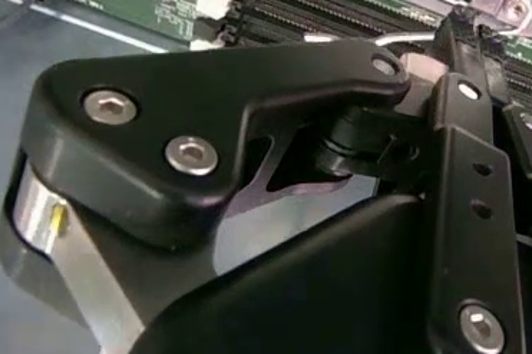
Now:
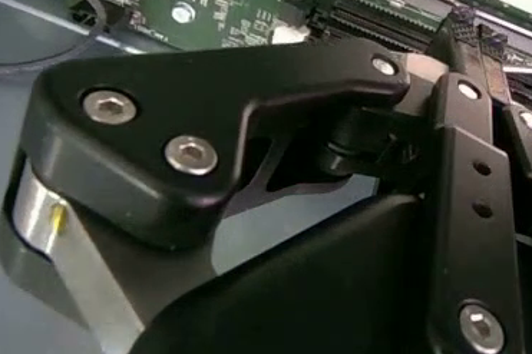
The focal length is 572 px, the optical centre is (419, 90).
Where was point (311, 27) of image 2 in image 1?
out of view
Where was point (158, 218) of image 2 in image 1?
on the gripper
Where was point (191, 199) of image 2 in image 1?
on the gripper
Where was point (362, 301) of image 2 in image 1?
on the gripper
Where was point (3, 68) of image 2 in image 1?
out of view
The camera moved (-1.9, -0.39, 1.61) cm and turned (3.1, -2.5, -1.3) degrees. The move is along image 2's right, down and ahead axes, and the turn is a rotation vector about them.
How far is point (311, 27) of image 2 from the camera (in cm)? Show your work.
In image 1: out of view, so can't triangulate
Estimated depth ≈ 17.7 cm
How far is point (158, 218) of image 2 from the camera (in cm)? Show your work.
In image 1: it moves with the camera, so can't triangulate
Estimated depth ≈ 6.7 cm
